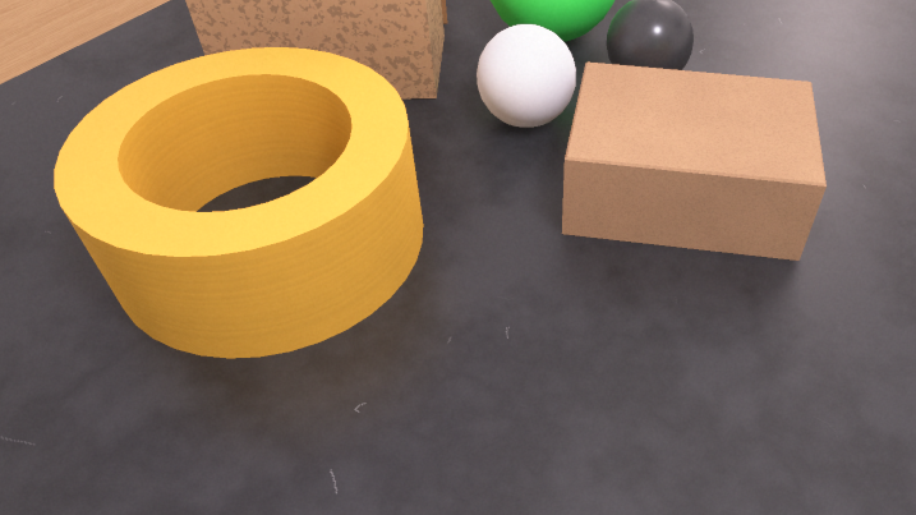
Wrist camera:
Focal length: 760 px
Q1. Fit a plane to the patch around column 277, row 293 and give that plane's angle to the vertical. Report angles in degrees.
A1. 0

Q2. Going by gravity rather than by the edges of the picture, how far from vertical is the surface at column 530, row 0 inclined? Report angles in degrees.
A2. 0

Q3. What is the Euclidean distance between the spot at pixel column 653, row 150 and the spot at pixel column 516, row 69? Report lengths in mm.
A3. 74

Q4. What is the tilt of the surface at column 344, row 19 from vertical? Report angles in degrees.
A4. 0

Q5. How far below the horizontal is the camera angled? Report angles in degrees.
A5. 45

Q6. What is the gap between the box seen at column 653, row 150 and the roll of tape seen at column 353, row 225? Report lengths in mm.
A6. 53

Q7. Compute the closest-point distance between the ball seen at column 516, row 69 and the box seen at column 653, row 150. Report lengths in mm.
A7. 7

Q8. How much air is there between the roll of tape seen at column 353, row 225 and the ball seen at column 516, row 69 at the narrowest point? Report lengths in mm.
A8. 46

